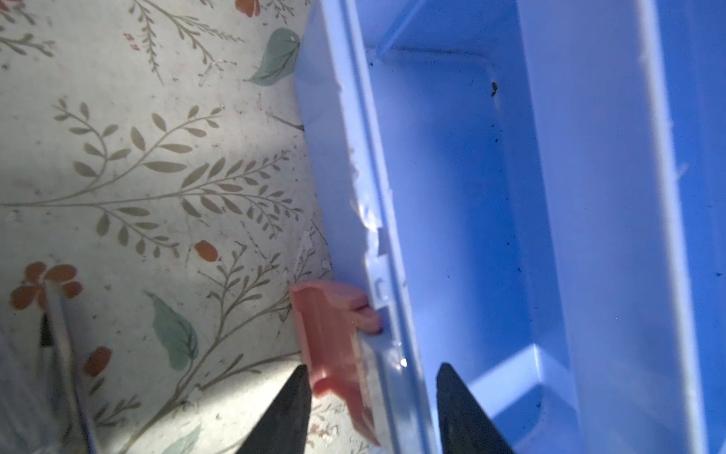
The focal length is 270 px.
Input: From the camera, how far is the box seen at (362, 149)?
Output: It's about 7.7 cm away.
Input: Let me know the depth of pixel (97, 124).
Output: I'd say 10.5 cm.
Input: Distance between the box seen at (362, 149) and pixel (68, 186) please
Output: My estimate is 10.7 cm.
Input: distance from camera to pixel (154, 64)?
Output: Roughly 11.1 cm from the viewpoint.
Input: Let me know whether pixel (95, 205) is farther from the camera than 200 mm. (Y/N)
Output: N.
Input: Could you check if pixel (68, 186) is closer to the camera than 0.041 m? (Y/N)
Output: N.
